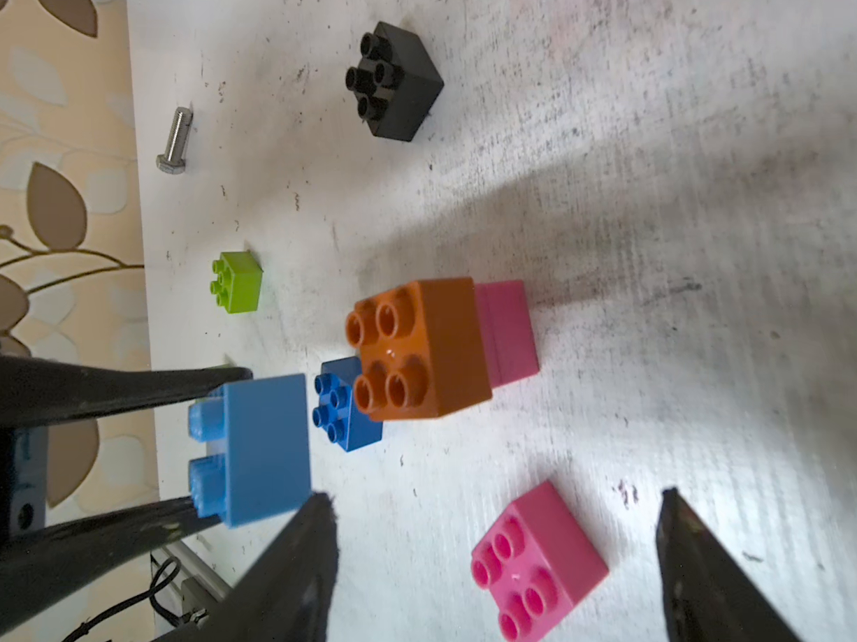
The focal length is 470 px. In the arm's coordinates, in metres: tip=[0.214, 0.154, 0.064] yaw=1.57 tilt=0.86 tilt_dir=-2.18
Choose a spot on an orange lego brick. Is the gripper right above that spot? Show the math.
Orange lego brick: at (412, 330)
Spot straight below the gripper: (638, 441)
Error right in the image ≈ -0.032 m
Error up in the image ≈ 0.033 m
Image right, in the arm's axes = (cos(yaw), sin(yaw)) = (cos(1.57), sin(1.57)) = (0.001, 1.000)
Image up, in the arm's axes = (-sin(yaw), cos(yaw)) = (-1.000, 0.001)
Move = error right · image right + error up · image up = -0.032 · (0.001, 1.000) + 0.033 · (-1.000, 0.001) = (-0.033, -0.032) m
Goal = tip + move = (0.214, 0.154) + (-0.033, -0.032) = (0.181, 0.122) m
Distance to move = √((-0.033)² + (-0.032)²) = 0.046 m
Lined up (within 0.02 m)? 0.046 ≥ 0.02, so no
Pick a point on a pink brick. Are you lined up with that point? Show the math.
Pink brick: at (538, 566)
Spot straight below the gripper: (638, 441)
Error right in the image ≈ -0.022 m
Error up in the image ≈ -0.036 m
Image right, in the arm's axes = (cos(yaw), sin(yaw)) = (cos(1.57), sin(1.57)) = (0.001, 1.000)
Image up, in the arm's axes = (-sin(yaw), cos(yaw)) = (-1.000, 0.001)
Move = error right · image right + error up · image up = -0.022 · (0.001, 1.000) + (-0.036) · (-1.000, 0.001) = (0.036, -0.022) m
Goal = tip + move = (0.214, 0.154) + (0.036, -0.022) = (0.250, 0.132) m
Distance to move = √(0.036² + (-0.022)²) = 0.042 m
Lined up (within 0.02 m)? 0.042 ≥ 0.02, so no
